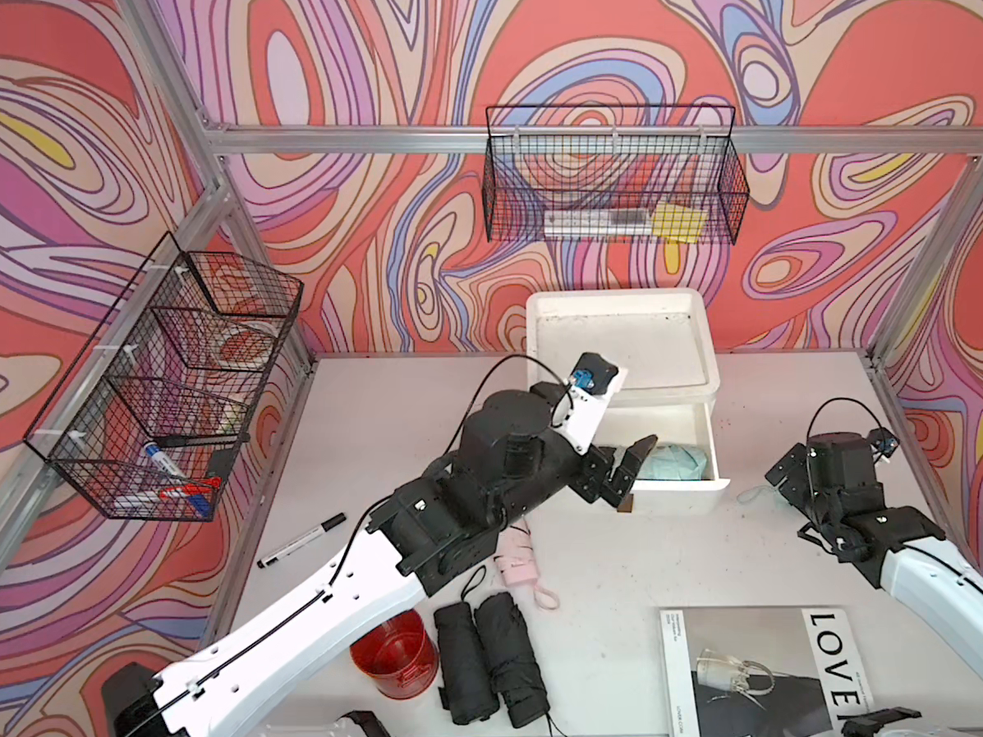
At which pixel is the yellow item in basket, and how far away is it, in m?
(677, 222), 0.924 m
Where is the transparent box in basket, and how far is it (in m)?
(615, 222), 0.838 m
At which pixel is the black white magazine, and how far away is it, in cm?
(729, 675), 79.6 cm
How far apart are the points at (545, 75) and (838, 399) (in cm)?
61.3
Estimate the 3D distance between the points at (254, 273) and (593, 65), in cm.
56.7
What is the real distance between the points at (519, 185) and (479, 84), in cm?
16.5
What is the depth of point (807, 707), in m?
0.773
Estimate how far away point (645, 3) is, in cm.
80.6
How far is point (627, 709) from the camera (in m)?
0.807
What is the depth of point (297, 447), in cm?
109.2
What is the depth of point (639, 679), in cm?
83.8
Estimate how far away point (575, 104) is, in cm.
90.7
